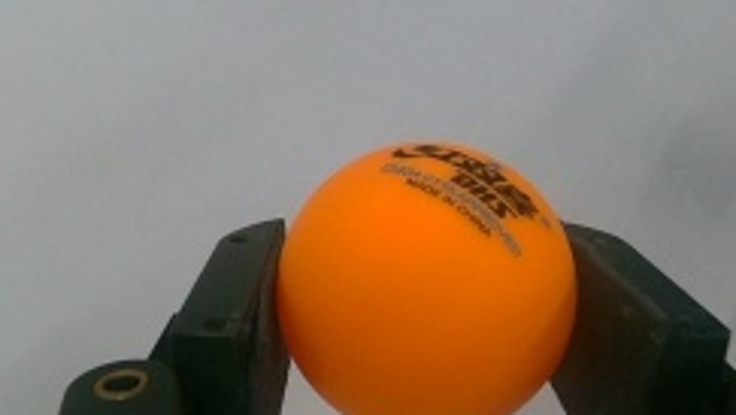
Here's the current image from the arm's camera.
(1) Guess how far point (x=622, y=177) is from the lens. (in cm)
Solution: 22.6 centimetres
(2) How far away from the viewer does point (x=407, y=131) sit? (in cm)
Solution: 22.5 centimetres
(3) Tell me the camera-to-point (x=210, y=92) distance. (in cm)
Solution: 22.4 centimetres
